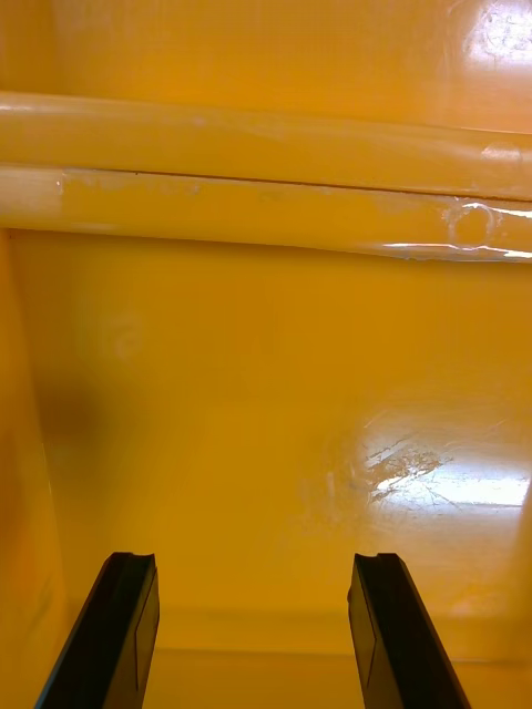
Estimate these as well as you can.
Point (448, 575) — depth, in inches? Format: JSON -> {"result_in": 10.0}
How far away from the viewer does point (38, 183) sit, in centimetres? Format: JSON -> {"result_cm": 10.5}
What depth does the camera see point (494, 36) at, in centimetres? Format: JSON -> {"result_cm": 14.9}
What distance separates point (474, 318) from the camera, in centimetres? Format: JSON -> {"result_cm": 18.9}
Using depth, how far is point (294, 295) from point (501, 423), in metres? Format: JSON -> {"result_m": 0.122}
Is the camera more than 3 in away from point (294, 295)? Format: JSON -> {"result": true}
